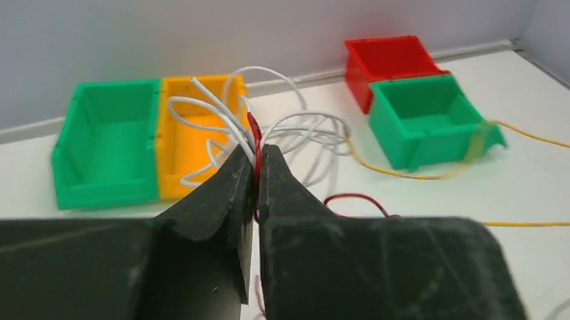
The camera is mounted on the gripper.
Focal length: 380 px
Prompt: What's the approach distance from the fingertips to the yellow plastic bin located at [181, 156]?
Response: 21.1 centimetres in the pointing direction.

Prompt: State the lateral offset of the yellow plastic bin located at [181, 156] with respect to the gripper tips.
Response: 12.7 centimetres to the left to line up with the yellow plastic bin located at [181, 156].

